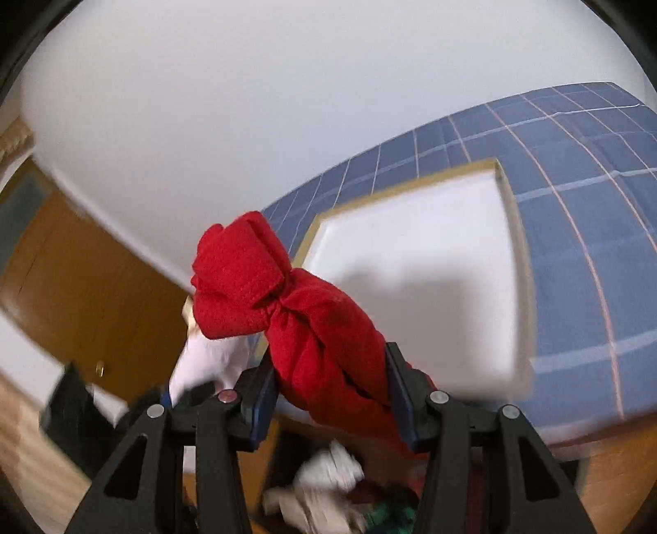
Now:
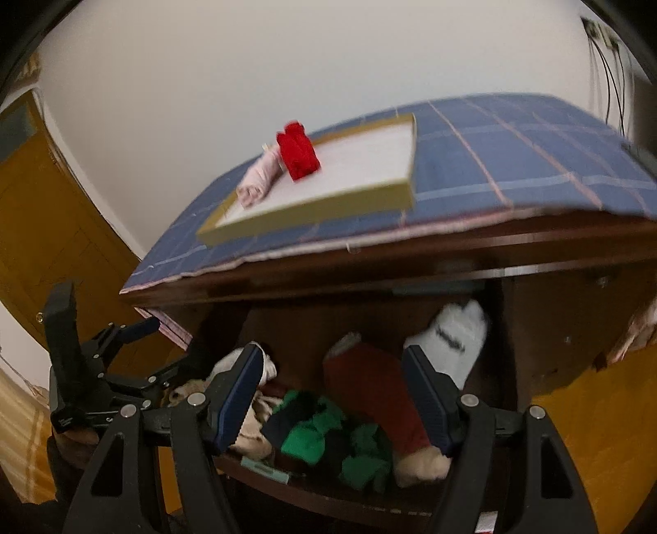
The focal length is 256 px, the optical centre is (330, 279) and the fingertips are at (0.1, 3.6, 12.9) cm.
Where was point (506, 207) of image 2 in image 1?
[619, 414]
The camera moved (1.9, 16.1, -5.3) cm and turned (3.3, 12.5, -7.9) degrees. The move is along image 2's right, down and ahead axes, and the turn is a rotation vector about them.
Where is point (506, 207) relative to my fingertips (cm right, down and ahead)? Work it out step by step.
Match in image 1: (619, 414)
Lens distortion: too large to triangulate
Depth by eye ≈ 15.5 cm
Right of the camera ≈ 13.3 cm
Down from the camera ≈ -5.5 cm
From the fingertips = (right, down, depth) - fingertips = (13.3, -5.5, 15.5) - (0.1, 3.6, 12.9) = (13.2, -9.1, 2.6) cm
Is that point where the fingertips would close? no
